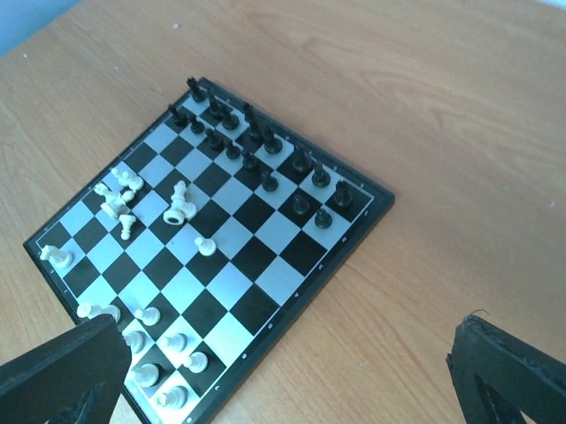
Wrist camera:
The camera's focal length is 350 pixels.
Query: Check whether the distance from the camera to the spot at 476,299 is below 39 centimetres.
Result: yes
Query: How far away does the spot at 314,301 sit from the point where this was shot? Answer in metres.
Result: ~0.302 metres
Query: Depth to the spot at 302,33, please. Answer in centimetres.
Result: ~44.8 centimetres
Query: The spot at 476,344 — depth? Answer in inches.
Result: ~3.1 inches
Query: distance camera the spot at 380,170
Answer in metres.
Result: ~0.342 metres
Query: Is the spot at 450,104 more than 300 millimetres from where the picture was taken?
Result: yes
